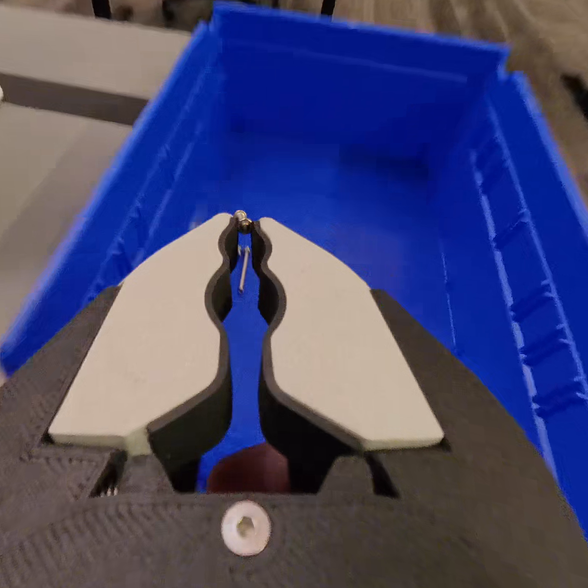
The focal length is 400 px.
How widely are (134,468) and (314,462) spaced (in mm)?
32

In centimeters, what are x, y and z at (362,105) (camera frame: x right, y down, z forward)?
(5.5, -15.6, 32.2)

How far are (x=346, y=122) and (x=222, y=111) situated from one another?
105 millimetres

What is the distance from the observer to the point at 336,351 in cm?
8.3

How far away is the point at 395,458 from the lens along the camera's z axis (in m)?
0.068

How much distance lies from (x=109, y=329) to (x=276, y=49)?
0.286 metres

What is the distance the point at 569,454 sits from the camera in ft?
0.593

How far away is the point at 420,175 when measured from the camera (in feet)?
1.155

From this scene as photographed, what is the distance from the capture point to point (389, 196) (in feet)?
1.089

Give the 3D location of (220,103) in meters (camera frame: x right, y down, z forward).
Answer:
(-0.060, -0.156, 0.307)

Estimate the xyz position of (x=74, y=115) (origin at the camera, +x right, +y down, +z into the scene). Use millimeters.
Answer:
(-200, -164, 330)

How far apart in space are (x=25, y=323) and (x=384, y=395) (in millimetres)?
115

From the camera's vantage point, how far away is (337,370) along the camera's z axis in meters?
0.079

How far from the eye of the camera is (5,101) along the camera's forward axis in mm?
326

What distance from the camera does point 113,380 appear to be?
72 millimetres

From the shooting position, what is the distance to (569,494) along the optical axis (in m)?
0.178
